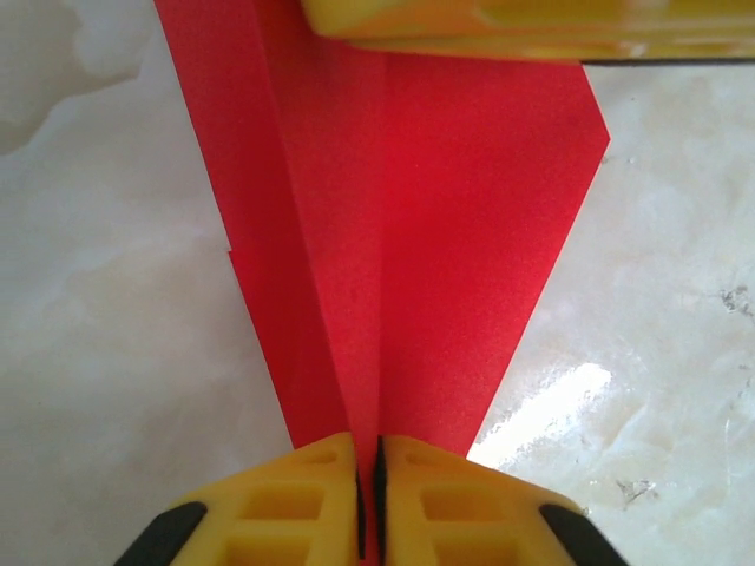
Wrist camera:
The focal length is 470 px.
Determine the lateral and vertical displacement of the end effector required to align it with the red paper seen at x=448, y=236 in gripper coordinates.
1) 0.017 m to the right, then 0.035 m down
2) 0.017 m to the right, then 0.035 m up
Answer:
2
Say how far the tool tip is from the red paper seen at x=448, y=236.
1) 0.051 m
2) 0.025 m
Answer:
1
